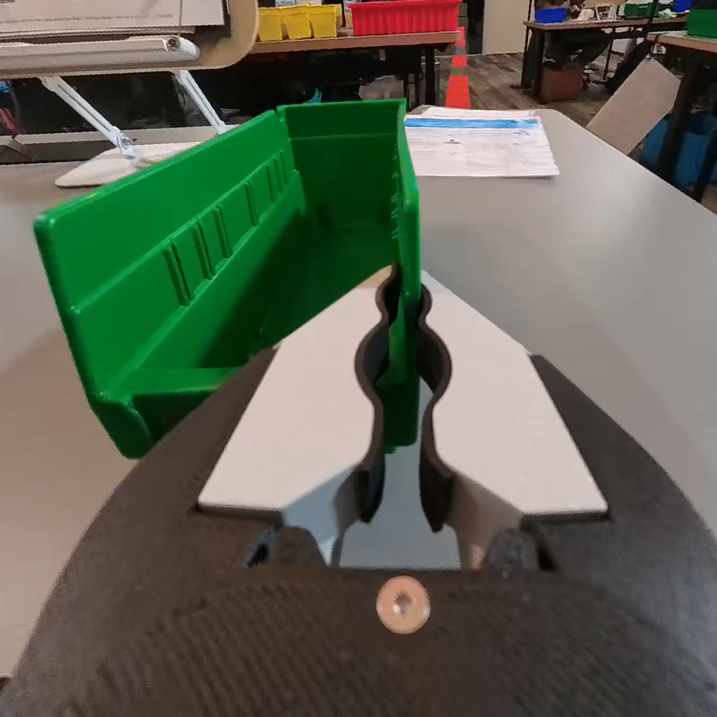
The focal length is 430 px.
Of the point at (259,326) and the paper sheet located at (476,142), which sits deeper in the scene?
The paper sheet located at (476,142).

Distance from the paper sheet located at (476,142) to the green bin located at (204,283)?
Approx. 501 mm.

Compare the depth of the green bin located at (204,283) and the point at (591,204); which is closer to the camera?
The green bin located at (204,283).

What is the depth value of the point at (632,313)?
Approx. 253 mm.

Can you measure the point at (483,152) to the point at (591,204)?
Approx. 198 mm.

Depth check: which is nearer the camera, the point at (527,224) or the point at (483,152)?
The point at (527,224).

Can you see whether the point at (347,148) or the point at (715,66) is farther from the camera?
The point at (715,66).

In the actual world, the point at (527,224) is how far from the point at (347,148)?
Approx. 169 mm.

